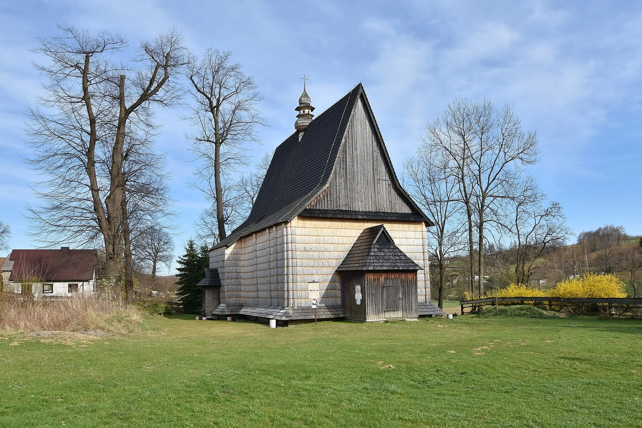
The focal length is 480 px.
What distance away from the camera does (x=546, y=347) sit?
1206 centimetres

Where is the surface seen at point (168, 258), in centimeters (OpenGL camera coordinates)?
(-1053, -306, -3306)

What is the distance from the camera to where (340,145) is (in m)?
23.0

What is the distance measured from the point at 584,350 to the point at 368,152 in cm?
1428

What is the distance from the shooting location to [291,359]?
36.8ft

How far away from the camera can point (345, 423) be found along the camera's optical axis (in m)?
6.81

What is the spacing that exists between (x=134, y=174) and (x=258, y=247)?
9.66 metres

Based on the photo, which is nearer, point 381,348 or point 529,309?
point 381,348

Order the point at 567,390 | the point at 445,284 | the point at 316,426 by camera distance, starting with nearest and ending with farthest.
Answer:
1. the point at 316,426
2. the point at 567,390
3. the point at 445,284

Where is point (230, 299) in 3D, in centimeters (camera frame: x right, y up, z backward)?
(-529, -500, -2791)

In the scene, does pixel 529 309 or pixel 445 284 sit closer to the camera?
pixel 529 309

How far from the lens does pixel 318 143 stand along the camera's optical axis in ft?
85.0

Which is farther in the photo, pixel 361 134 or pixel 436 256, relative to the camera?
pixel 436 256

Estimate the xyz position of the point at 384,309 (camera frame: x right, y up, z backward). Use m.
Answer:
(2.70, -4.06, -20.38)

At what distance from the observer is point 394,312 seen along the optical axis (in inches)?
811

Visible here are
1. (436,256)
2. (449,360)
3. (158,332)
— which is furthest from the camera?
(436,256)

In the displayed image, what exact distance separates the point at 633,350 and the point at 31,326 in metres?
17.3

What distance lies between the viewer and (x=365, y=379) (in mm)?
9352

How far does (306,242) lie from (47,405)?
14.6 m

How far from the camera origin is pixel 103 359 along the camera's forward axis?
1095cm

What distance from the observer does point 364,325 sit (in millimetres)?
18781

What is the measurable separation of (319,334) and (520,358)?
7420mm

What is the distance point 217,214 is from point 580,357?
28795 mm
